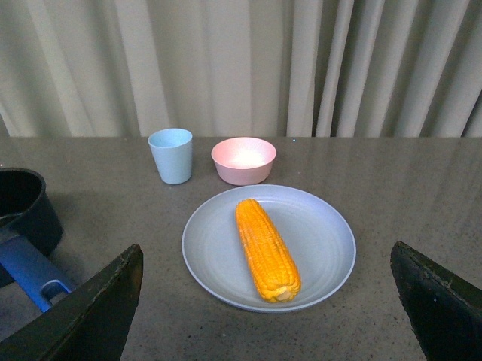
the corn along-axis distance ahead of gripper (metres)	0.196
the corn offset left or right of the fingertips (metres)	0.020 right
